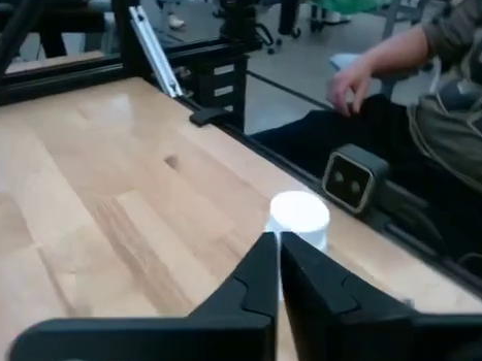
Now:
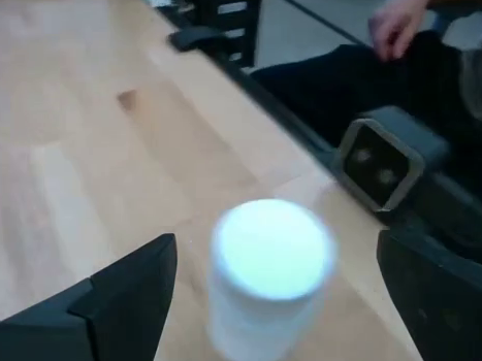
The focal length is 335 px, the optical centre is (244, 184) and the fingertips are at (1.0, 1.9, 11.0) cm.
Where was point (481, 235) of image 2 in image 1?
[417, 214]
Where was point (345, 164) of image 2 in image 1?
[327, 186]
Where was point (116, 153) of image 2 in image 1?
[173, 194]
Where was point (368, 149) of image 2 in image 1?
[340, 171]
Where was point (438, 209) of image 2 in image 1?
[390, 203]
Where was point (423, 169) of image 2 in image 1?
[375, 177]
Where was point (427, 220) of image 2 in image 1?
[387, 213]
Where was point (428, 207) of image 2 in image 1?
[385, 203]
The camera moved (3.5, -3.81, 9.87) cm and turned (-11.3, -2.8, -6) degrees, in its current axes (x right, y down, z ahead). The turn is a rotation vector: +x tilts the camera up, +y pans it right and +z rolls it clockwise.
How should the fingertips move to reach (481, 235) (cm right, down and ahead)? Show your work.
In image 1: (417, 214)
Lens distortion: small
Corrected for the turn = (417, 214) rotated by (11.3, 2.8, 6) degrees = (437, 167)
Shift in y = 167 - 235 = -68 px
Pixels from centre = 167 - 184 = -17 px
Depth = (focal length · move down - pixels from centre · move ahead) / shift = (335 · (-3.81) - (-17) · 9.87) / (-68) = (-1276.35 - (-167.79)) / (-68) = -1108.56 / (-68) = 16.3 cm
Right of the camera ≈ 11.7 cm
Down from the camera ≈ 2.5 cm
From the fingertips = (right, down, depth) - fingertips = (11.7, 2.5, 16.3) - (1.0, 1.9, 11.0) = (10.7, 0.6, 5.3) cm
Would closing now pinch that exact spot? no
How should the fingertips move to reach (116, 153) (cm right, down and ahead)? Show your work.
In image 1: (173, 194)
Lens distortion: small
Corrected for the turn = (173, 194) rotated by (11.3, 2.8, 6) degrees = (192, 121)
Shift in x = 192 - 116 = 76 px
Pixels from centre = 192 - 244 = -52 px
Depth = (focal length · move right - pixels from centre · move ahead) / shift = (335 · 3.5 - (-52) · 9.87) / 76 = (1172.5 - (-513.24)) / 76 = 1685.74 / 76 = 22.2 cm
Right of the camera = (x - centre x) · depth / focal length = (116 - 244) · 22.2 / 335 = -8.5 cm
Down from the camera = (y - centre y) · depth / focal length = (153 - 184) · 22.2 / 335 = -2.1 cm
From the fingertips = (right, down, depth) - fingertips = (-8.5, -2.1, 22.2) - (1.0, 1.9, 11.0) = (-9.5, -4.0, 11.2) cm
Would closing now pinch that exact spot? no
